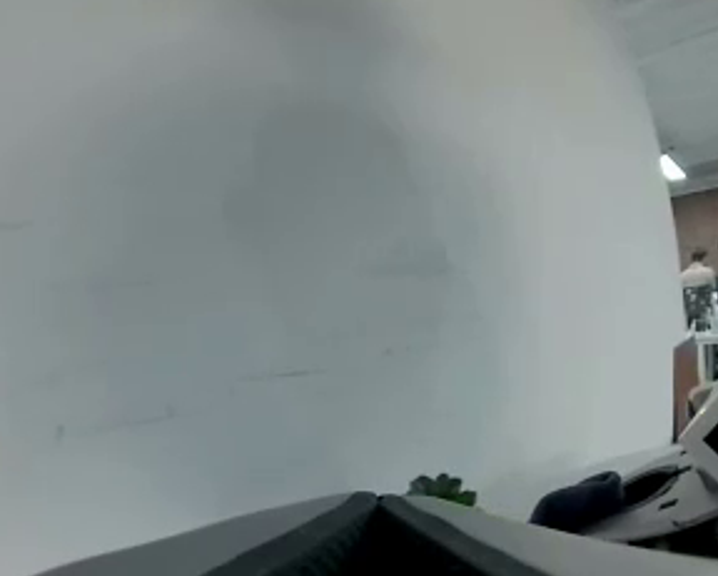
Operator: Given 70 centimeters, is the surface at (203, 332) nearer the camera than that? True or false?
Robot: True
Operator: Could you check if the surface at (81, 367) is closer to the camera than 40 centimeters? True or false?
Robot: True
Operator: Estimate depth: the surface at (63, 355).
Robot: 22.1 centimeters
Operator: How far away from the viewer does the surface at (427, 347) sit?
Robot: 40.7 centimeters
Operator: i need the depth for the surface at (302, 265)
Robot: 33.5 centimeters
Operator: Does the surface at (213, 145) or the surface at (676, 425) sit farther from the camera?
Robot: The surface at (676, 425)
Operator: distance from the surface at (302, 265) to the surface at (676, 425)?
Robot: 148.0 centimeters
